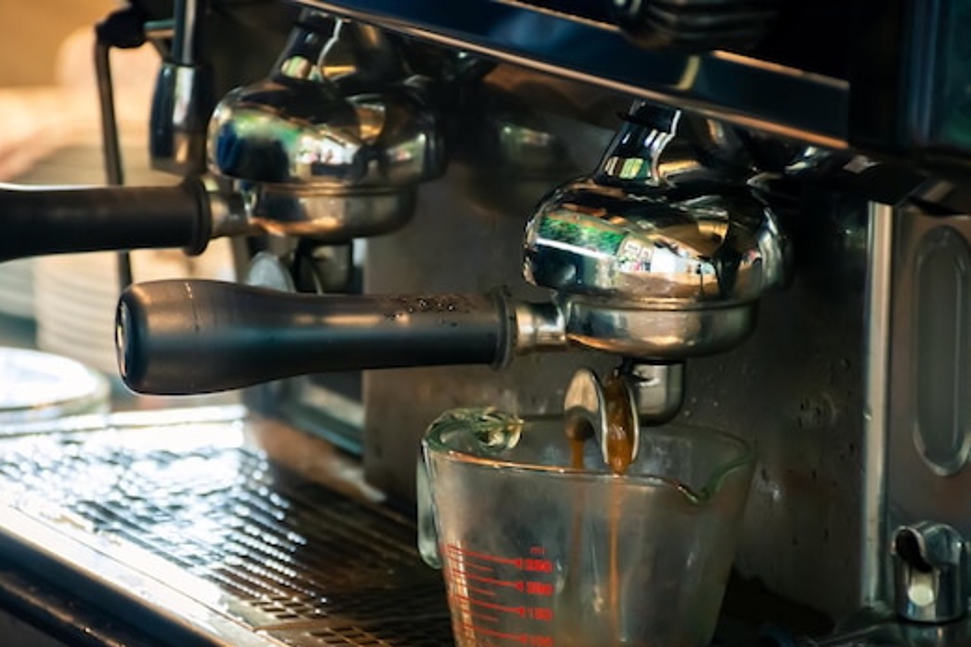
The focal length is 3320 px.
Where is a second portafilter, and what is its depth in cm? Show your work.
Pixel: (582, 243)
Opposite edges: (123, 366), (778, 232)
Apparent size = sqrt((778 - 123)^2 + (366 - 232)^2) = 669 px
Actual size ≈ 19.5 cm
Depth = focal length * actual size / apparent size = 3320 * 19.5 / 669 = 96.8 cm
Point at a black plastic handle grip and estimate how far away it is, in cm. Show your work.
Pixel: (291, 332)
Opposite edges: (116, 340), (507, 329)
Apparent size = sqrt((507 - 116)^2 + (340 - 329)^2) = 391 px
Actual size ≈ 11.5 cm
Depth = focal length * actual size / apparent size = 3320 * 11.5 / 391 = 97.6 cm
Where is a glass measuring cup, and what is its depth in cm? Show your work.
Pixel: (578, 539)
Opposite edges: (422, 528), (735, 547)
Apparent size = sqrt((735 - 422)^2 + (547 - 528)^2) = 314 px
Actual size ≈ 9.5 cm
Depth = focal length * actual size / apparent size = 3320 * 9.5 / 314 = 100.4 cm
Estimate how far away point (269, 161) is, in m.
1.135
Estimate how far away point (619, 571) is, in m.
0.996
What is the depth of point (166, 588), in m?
1.134
